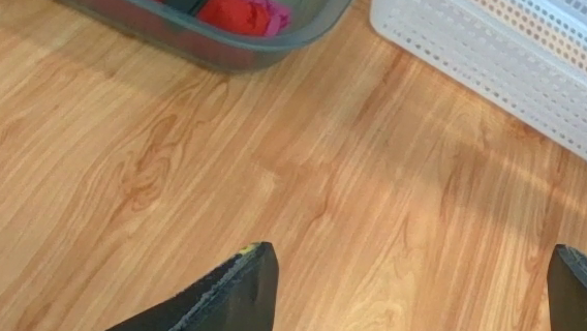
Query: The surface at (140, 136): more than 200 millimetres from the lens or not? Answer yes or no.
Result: yes
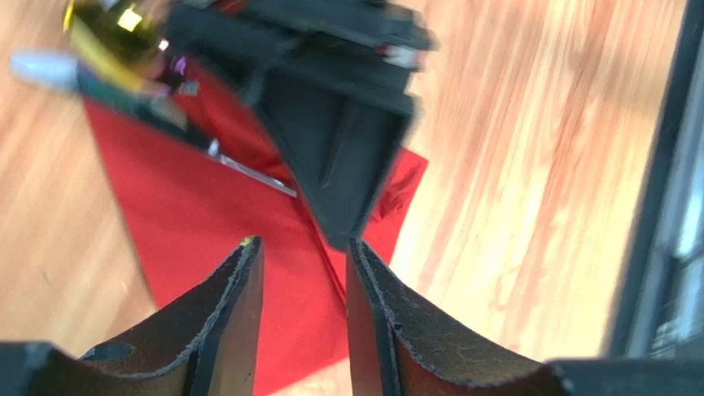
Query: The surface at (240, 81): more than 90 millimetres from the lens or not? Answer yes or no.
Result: yes
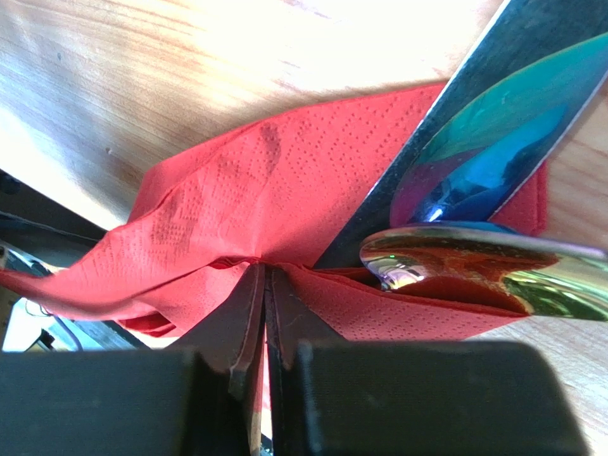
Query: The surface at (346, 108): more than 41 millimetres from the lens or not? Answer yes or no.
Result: yes
